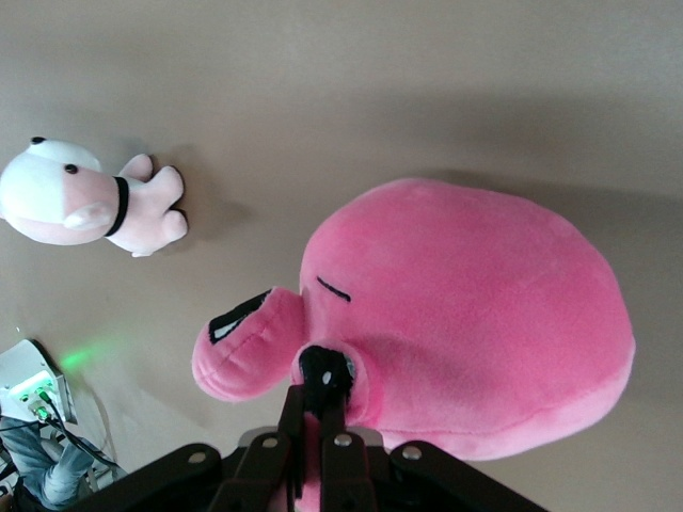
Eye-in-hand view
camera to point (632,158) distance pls roughly 27.0 cm
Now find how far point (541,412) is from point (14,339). roughly 139.5 cm
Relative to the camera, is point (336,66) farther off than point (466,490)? yes
